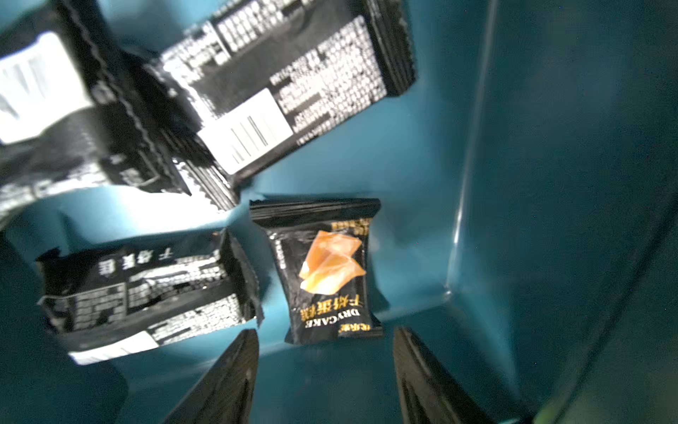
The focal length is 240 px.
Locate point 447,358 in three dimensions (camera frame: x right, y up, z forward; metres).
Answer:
(0.064, -0.075, 0.129)

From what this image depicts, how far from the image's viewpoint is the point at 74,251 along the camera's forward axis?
0.097 m

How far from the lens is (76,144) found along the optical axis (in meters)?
0.060

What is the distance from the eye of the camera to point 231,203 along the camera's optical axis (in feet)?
0.319

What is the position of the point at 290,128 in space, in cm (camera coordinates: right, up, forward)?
(-1.5, 2.8, 8.8)

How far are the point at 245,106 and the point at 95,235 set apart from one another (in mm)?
80

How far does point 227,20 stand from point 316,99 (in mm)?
34

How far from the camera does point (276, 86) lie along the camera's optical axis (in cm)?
8.1

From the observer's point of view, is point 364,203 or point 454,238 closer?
point 364,203

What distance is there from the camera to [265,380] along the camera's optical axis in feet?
0.232

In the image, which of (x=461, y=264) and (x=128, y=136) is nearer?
(x=128, y=136)

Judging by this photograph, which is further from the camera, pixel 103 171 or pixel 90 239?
pixel 90 239

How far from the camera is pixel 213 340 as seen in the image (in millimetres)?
132

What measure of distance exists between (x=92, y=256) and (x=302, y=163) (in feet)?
0.301

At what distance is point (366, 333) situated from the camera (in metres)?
0.136

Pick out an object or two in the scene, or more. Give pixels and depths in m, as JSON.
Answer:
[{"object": "drawer", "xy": [422, 165], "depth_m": 0.113}]

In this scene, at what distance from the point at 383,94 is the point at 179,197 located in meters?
0.089

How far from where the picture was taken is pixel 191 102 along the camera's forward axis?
0.077 m
